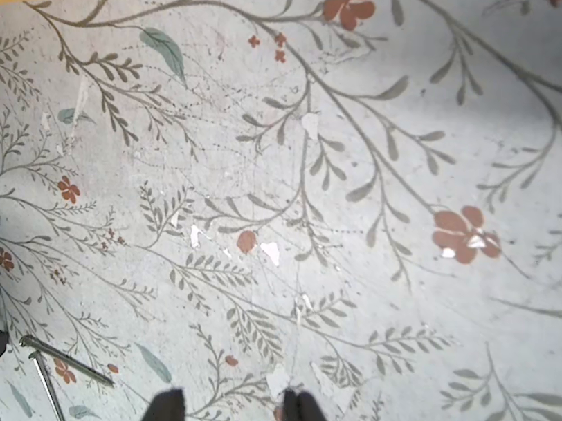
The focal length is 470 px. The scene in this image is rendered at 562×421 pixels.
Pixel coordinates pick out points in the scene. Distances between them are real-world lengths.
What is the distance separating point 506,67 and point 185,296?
0.517ft

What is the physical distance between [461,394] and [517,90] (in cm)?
10.0

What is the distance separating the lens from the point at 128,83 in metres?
0.188

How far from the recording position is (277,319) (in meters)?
0.200

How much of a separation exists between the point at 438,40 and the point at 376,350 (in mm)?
107

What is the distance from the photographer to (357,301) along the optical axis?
0.591ft

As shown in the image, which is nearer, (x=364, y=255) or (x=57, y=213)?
(x=364, y=255)

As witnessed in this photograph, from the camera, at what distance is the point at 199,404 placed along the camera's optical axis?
0.800 ft

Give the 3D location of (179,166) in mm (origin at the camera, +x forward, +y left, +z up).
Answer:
(193, 44, 18)

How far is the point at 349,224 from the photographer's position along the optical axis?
0.169 meters

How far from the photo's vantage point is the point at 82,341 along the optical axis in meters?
0.272

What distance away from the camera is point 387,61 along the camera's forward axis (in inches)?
5.62

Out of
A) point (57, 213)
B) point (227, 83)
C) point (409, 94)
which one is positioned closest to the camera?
point (409, 94)

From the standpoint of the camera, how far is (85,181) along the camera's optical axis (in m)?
0.221

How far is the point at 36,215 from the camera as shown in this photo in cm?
24.9

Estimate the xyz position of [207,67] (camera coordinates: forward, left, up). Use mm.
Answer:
(169, 28, 51)

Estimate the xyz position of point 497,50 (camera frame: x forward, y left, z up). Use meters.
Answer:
(0.130, -0.059, 0.042)

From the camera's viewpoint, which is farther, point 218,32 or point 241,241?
point 241,241

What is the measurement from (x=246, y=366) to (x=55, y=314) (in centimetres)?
13.1

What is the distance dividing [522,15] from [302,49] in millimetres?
63

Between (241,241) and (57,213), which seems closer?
(241,241)

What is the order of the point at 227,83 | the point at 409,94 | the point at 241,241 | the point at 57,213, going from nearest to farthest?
the point at 409,94 < the point at 227,83 < the point at 241,241 < the point at 57,213

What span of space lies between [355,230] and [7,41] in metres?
0.184
